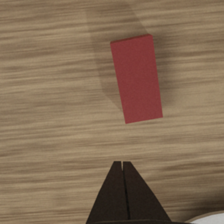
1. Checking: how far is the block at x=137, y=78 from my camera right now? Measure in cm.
17.4 cm
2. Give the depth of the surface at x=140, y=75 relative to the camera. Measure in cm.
17.4 cm
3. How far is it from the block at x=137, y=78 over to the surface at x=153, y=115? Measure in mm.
33 mm
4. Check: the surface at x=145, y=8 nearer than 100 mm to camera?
no
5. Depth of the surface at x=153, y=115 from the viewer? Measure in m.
0.185 m
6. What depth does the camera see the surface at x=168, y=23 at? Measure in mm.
179 mm
